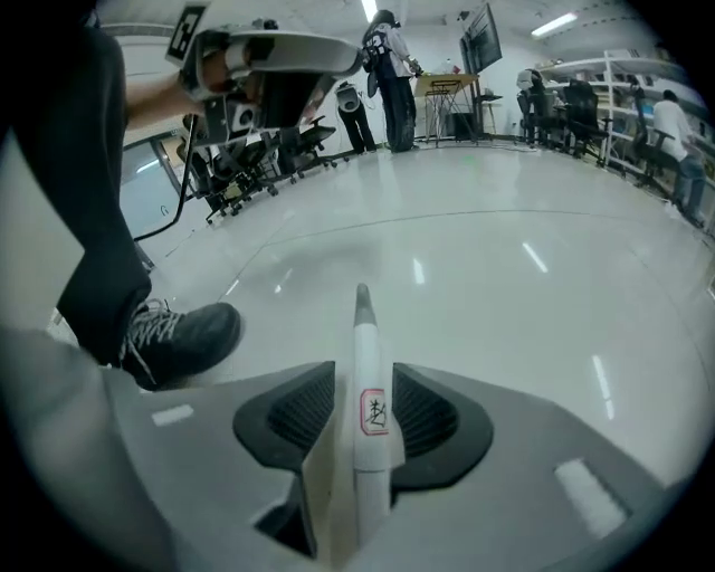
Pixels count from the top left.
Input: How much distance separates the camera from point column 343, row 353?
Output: Around 14.8cm.
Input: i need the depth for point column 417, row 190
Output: Around 39.1cm.
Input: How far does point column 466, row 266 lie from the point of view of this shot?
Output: Around 18.4cm.
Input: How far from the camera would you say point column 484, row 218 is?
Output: Around 24.5cm.
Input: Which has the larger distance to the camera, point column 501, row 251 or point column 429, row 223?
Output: Point column 429, row 223.
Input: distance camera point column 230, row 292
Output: Around 27.1cm.
